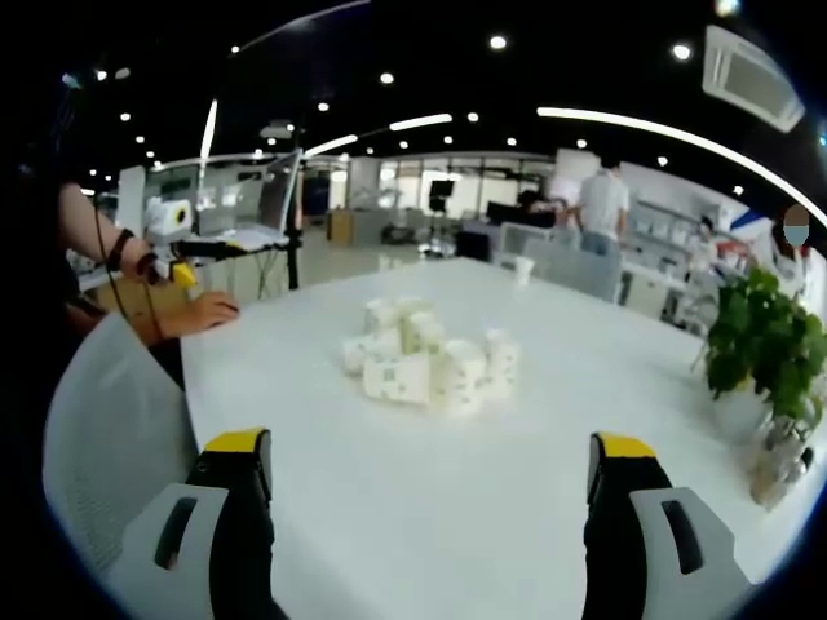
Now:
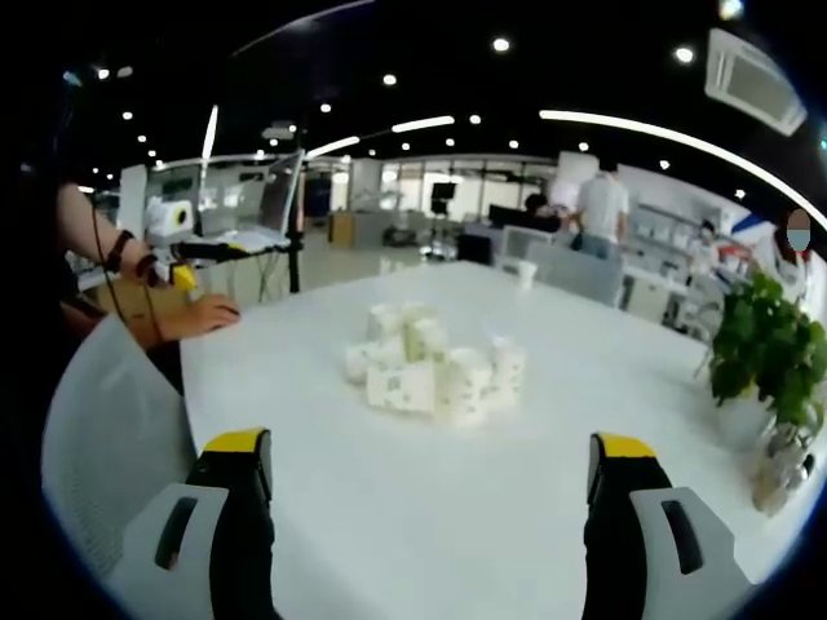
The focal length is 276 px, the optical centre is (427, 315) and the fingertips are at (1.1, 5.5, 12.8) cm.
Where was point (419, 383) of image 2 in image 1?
[414, 375]
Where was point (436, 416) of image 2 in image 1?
[430, 406]
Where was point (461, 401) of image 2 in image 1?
[456, 391]
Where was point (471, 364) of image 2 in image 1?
[464, 356]
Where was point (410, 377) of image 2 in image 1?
[405, 369]
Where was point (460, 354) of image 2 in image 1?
[454, 346]
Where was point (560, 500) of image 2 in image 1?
[557, 495]
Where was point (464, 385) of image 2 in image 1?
[458, 376]
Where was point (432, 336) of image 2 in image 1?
[427, 329]
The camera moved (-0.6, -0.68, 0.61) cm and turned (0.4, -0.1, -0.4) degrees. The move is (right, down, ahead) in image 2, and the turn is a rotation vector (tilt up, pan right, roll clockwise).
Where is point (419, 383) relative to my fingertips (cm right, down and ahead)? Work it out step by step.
Same point in image 1: (414, 375)
Lens distortion: small
Without the rotation = (414, 375) rotated by (-0.4, 0.1, 0.4) degrees = (414, 377)
Parallax in y = 377 - 383 = -6 px, too small to triangulate
Depth by eye ≈ 32.7 cm
Right of the camera ≈ -1.0 cm
Down from the camera ≈ 8.3 cm
From the fingertips = (right, down, depth) - fingertips = (-1.0, 8.3, 32.7) - (1.1, 5.5, 12.8) = (-2.1, 2.8, 19.9) cm
Would the fingertips close on that exact spot? no
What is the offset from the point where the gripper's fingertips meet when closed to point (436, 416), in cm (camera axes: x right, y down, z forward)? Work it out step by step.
Same point in image 1: (430, 406)
Lens distortion: small
Without the rotation = (430, 406) rotated by (-0.4, 0.1, 0.4) degrees = (430, 408)
Parallax in y = 408 - 416 = -8 px, too small to triangulate
Depth by eye ≈ 34.8 cm
Right of the camera ≈ 1.2 cm
Down from the camera ≈ 13.5 cm
From the fingertips = (right, down, depth) - fingertips = (1.2, 13.5, 34.8) - (1.1, 5.5, 12.8) = (0.1, 8.0, 22.0) cm
Would the fingertips close on that exact spot? no
